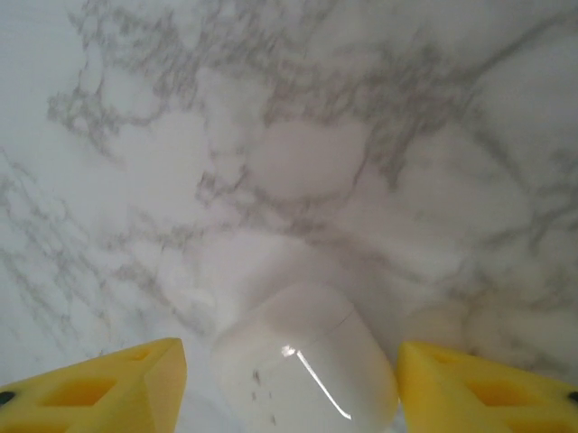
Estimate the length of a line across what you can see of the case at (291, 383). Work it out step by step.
Real size ≈ 4.3 cm
Edge pixels: (241, 414), (372, 336)
Size in the image = √((372 − 241)² + (414 − 336)²) = 152 px
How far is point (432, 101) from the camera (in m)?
0.08
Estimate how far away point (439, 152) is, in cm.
8.0
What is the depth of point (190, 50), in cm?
11.7
